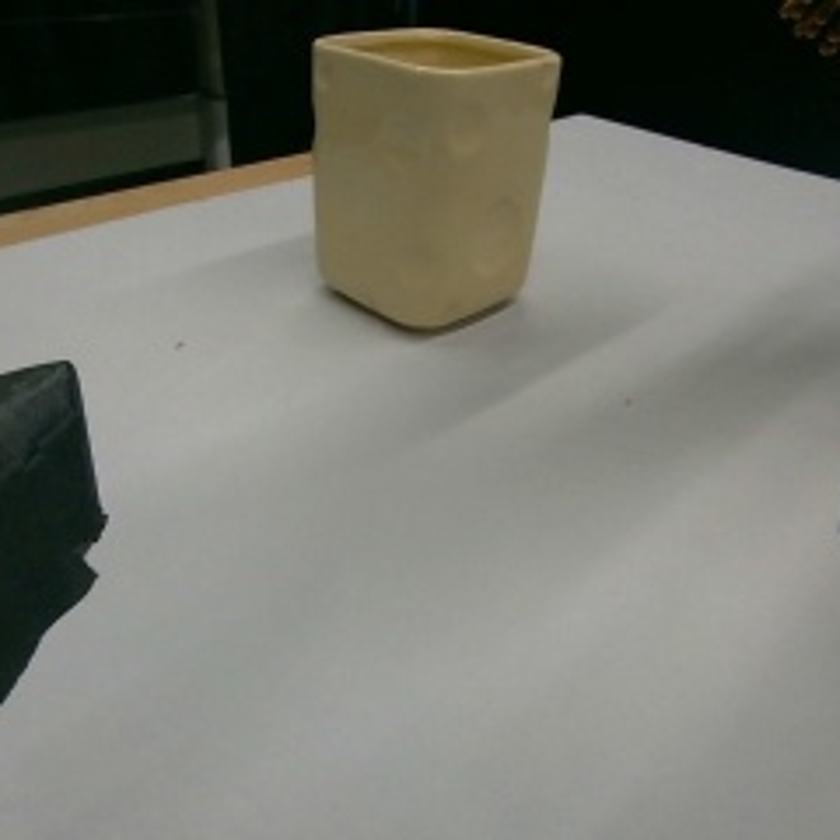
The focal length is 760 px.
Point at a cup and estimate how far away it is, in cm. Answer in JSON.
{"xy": [435, 96], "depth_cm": 27.4}
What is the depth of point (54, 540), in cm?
7.9
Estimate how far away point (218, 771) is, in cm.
16.9
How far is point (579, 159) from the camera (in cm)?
58.6
